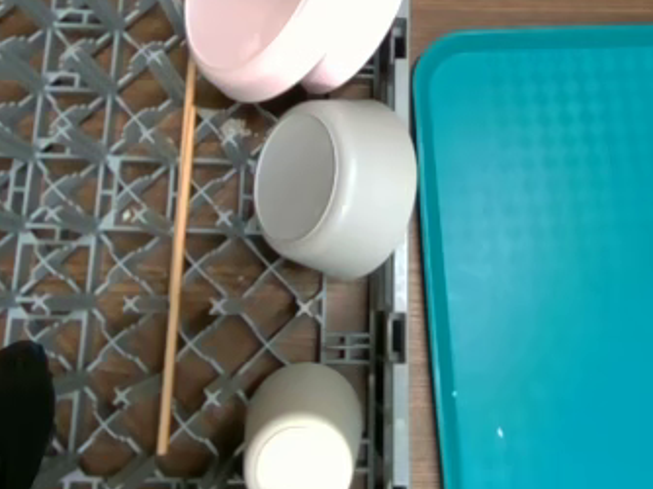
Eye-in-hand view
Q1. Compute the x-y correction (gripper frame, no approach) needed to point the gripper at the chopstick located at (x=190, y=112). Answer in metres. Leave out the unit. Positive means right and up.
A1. -0.13, -0.11

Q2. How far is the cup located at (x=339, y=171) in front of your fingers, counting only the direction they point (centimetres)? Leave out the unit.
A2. 25

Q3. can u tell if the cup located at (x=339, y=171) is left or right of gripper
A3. left

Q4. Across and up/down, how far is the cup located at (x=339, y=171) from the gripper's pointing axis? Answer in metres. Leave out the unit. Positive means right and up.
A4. -0.01, -0.10

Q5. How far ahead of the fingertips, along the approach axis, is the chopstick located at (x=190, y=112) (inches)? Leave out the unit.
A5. 14

